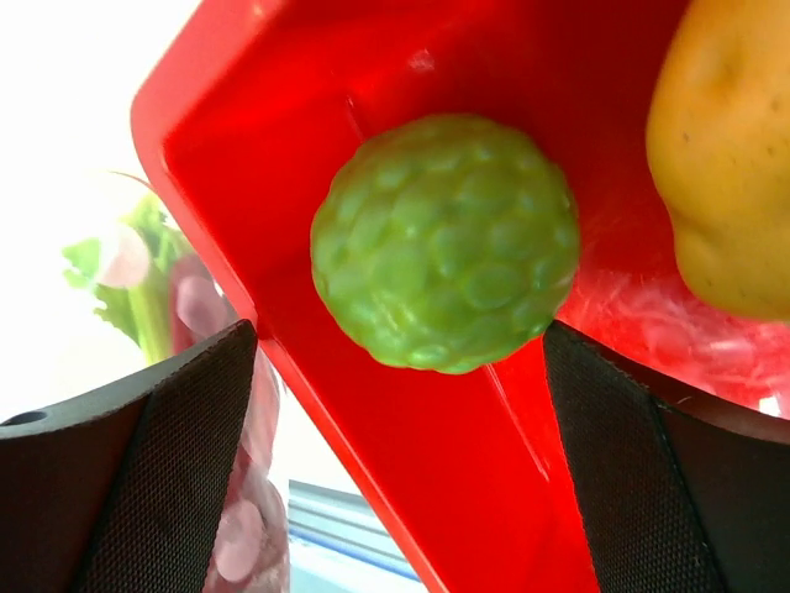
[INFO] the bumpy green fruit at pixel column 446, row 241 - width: 0.072 m
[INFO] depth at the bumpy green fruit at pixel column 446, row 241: 0.113 m
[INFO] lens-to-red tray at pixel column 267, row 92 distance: 0.138 m
